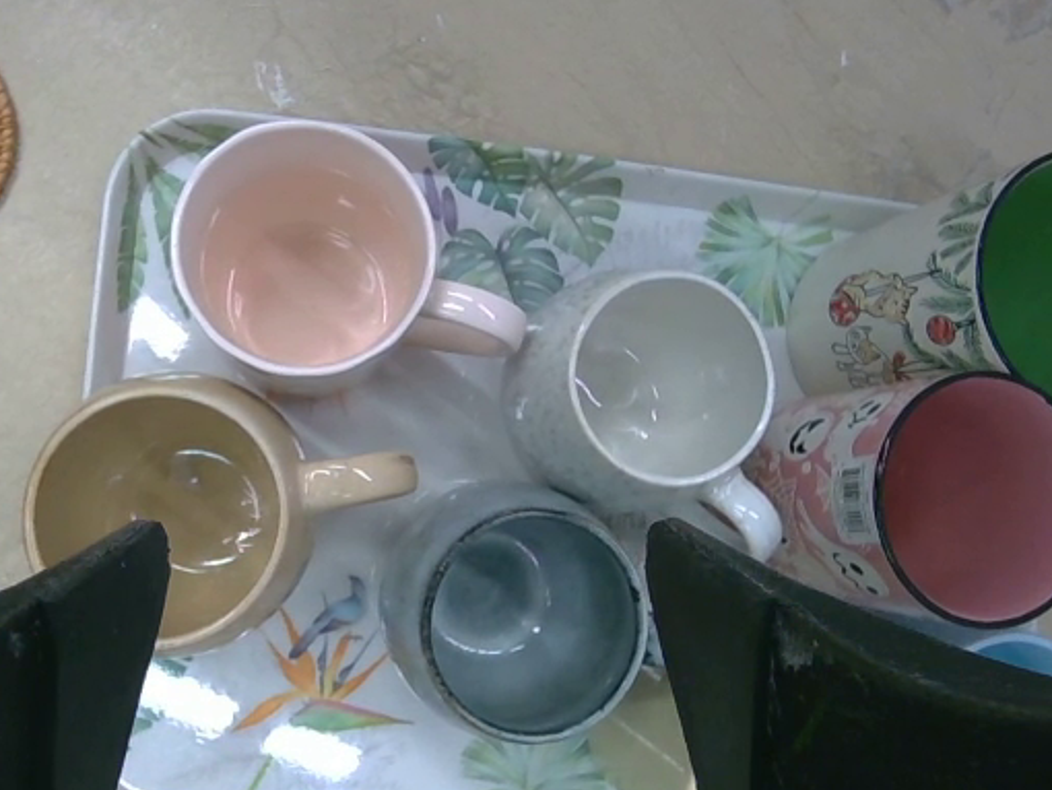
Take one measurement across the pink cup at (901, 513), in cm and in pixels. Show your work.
Real size ≈ 7.5 cm
Edge pixels: (901, 384), (901, 607)
Apparent size = 607 - 384 = 223 px
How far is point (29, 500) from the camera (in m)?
0.254
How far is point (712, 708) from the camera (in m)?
0.117
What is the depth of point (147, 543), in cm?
14.0
